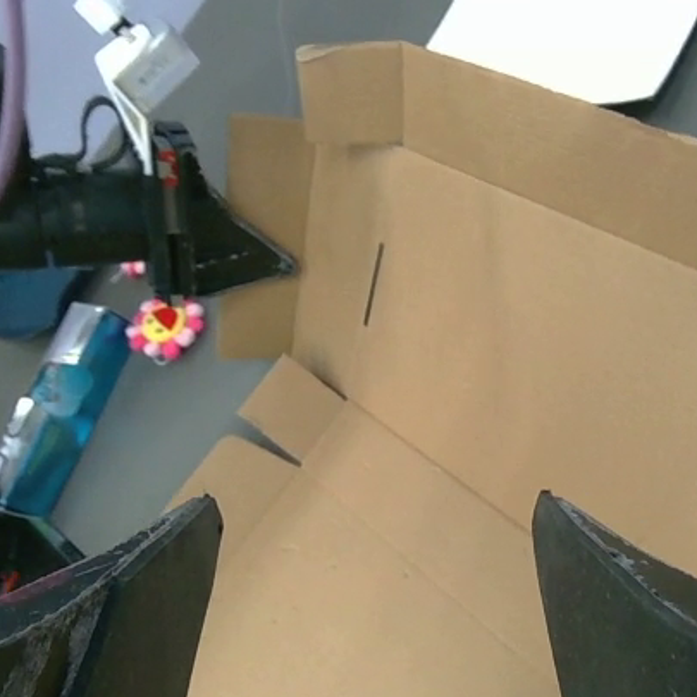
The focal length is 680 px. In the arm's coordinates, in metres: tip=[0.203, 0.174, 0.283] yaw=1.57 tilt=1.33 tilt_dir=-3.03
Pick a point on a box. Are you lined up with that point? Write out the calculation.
Box: pixel (677, 334)
Going straight down, the gripper lands at: (571, 644)
Error right in the image ~ 0.078 m
Error up in the image ~ 0.120 m
Image right, in the arm's axes = (cos(yaw), sin(yaw)) = (cos(1.57), sin(1.57)) = (0.001, 1.000)
Image up, in the arm's axes = (-sin(yaw), cos(yaw)) = (-1.000, 0.001)
Move = error right * image right + error up * image up = 0.078 * (0.001, 1.000) + 0.120 * (-1.000, 0.001) = (-0.120, 0.078) m
Target = tip + move = (0.203, 0.174) + (-0.120, 0.078) = (0.083, 0.252) m
Length of the move = sqrt((-0.120)**2 + 0.078**2) = 0.143 m
Lined up (within 0.02 m)? 0.143 >= 0.02, so no
